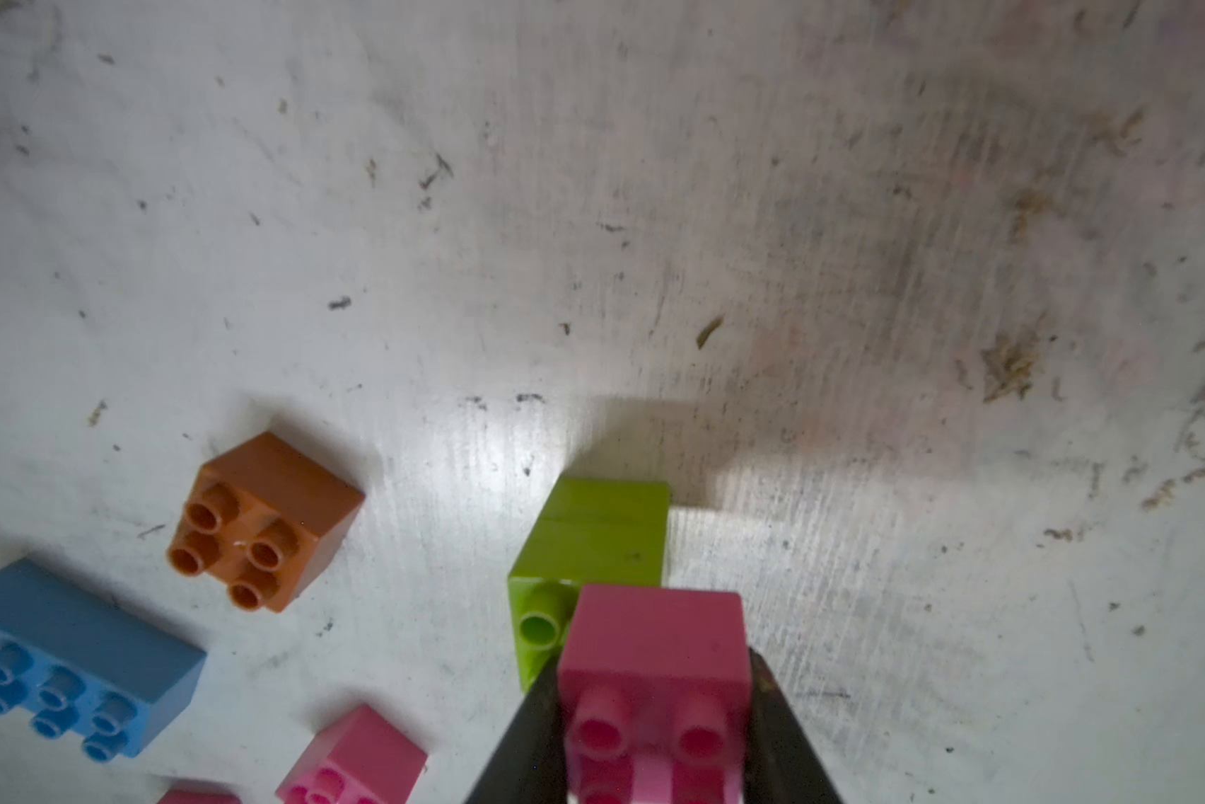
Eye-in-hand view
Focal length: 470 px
Q1. What's the spatial distance between the orange brick at pixel <269, 511> and the pink lego brick at pixel <655, 667>, in m?
A1. 0.109 metres.

Q2. I'd like the distance from the camera to the small blue brick at pixel <113, 694>. I need it in m.
A2. 0.147 metres.

Q3. Kindly provide the distance between the small blue brick at pixel <113, 694> and the lime green lego block at pixel <598, 535>. I need it in m.
A3. 0.167 metres.

Q4. What's the grasp width for the pink lego brick at pixel <655, 667>, in m?
A4. 0.031 metres.

Q5. Say the depth of the lime green lego block at pixel <598, 535>. I need it in m.
A5. 0.116 metres.

